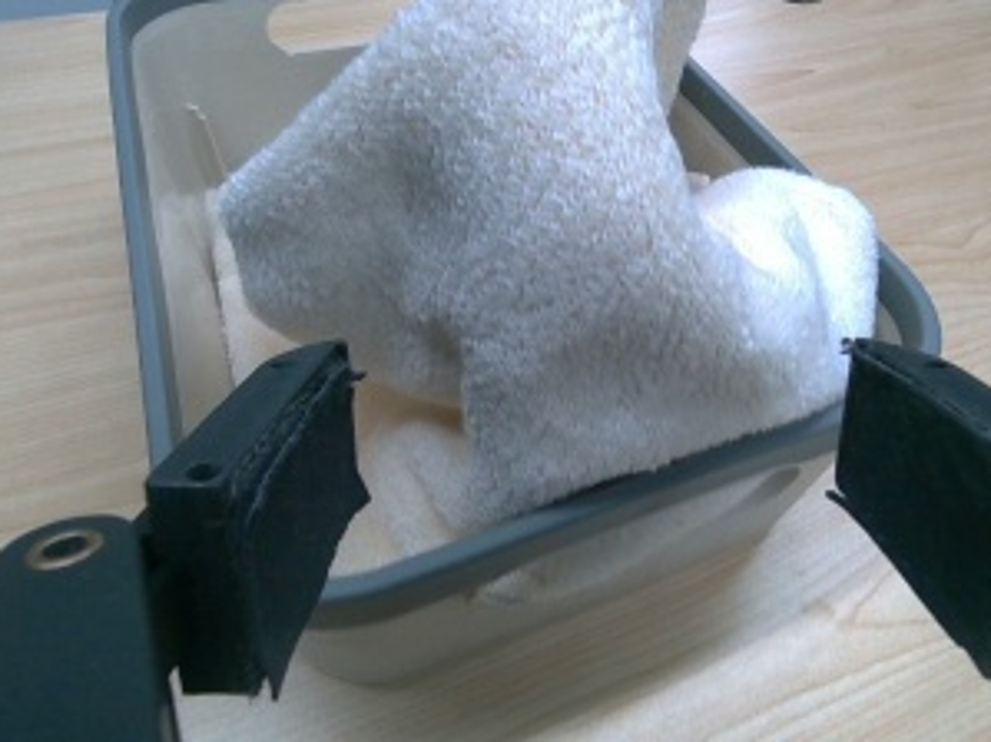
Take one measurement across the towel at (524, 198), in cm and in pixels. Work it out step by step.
Actual span ≈ 9.5 cm
Edges: (415, 5), (670, 458)
Apparent span = √((670 - 415)² + (458 - 5)²) = 520 px
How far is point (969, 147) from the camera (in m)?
0.405
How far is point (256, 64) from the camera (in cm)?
31.2
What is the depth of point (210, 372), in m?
0.216
